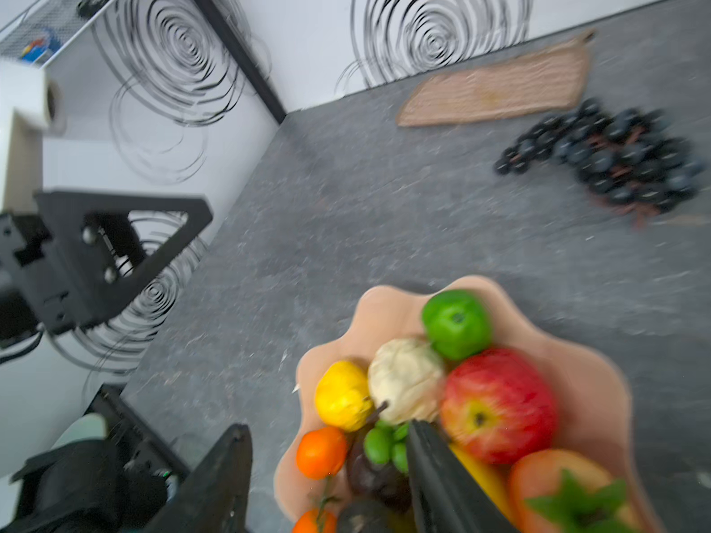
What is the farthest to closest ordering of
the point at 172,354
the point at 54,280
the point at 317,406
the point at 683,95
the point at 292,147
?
the point at 292,147 → the point at 172,354 → the point at 683,95 → the point at 317,406 → the point at 54,280

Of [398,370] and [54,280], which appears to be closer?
[54,280]

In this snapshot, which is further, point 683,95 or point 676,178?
point 683,95

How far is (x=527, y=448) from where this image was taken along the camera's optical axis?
0.624 feet

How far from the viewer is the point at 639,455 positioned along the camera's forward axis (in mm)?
226

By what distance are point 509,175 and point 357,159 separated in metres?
0.25

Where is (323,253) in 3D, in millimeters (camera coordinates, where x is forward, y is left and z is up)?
(460, 52, 19)

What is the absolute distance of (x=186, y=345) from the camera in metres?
0.49

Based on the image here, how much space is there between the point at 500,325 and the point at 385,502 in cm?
15.3

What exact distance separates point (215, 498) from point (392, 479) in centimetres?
19.3

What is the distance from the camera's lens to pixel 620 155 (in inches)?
11.31

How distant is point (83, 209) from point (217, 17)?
73.8 cm

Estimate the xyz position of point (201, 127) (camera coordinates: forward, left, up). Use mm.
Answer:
(658, 357, 300)

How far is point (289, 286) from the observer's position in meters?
0.46

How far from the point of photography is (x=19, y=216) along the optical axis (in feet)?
0.45

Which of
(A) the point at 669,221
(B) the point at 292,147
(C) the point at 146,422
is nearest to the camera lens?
(A) the point at 669,221

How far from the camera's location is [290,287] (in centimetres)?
45.5

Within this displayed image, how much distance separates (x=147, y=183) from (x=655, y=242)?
75.5 centimetres

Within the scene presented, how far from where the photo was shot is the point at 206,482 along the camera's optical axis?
2.56 inches

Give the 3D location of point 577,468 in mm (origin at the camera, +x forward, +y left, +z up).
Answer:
(166, -112, -97)

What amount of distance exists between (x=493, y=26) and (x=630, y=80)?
0.824 ft

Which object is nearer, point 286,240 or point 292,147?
point 286,240

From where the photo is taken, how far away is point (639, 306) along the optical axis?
26.8 cm
